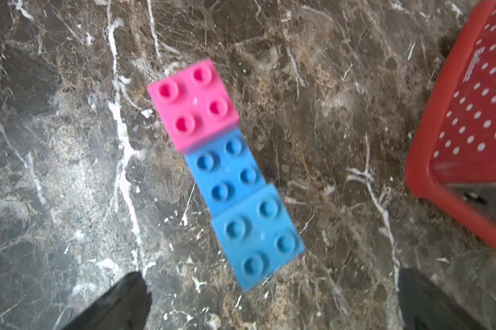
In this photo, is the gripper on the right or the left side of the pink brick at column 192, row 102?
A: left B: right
B: right
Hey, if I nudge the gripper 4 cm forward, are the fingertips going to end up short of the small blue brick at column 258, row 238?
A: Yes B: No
B: No
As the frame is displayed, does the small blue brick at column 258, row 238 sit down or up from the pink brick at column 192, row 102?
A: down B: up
A: down
